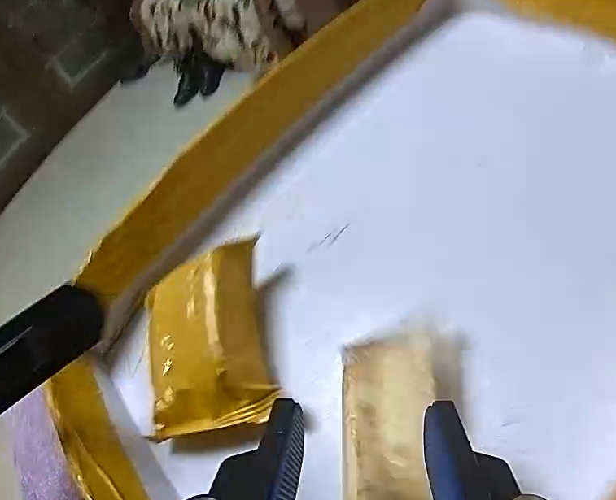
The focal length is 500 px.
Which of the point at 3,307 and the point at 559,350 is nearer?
the point at 559,350

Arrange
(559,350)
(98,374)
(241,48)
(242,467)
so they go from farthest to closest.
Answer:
(241,48) → (98,374) → (559,350) → (242,467)

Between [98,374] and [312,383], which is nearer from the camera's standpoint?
[312,383]

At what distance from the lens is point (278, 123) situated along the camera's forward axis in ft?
0.847

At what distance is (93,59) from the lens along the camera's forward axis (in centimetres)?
266.2

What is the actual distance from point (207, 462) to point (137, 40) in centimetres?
312.5

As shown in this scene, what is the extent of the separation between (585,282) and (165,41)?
2.381 meters

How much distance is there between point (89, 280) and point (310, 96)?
14.8 centimetres

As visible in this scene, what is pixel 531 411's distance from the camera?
0.147 meters

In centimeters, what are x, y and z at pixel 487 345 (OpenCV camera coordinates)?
(6.3, 3.3, 16.7)

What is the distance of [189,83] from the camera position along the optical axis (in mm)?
2076

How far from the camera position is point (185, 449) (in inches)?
7.75

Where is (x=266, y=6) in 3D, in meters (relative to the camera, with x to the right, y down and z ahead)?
(-0.147, -0.783, 1.479)

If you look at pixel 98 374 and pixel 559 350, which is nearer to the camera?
pixel 559 350

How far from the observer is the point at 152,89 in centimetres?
241.7

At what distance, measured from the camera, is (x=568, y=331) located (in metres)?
0.156

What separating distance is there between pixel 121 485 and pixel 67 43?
2976 millimetres

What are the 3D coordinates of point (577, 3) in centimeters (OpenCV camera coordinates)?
(13.8, -13.4, 21.4)

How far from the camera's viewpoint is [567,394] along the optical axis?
144 millimetres

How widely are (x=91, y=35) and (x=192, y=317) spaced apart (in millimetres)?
2996

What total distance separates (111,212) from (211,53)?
76.4 centimetres

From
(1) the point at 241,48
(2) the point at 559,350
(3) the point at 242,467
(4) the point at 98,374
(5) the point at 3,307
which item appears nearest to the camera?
(3) the point at 242,467

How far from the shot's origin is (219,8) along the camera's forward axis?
1.692 m
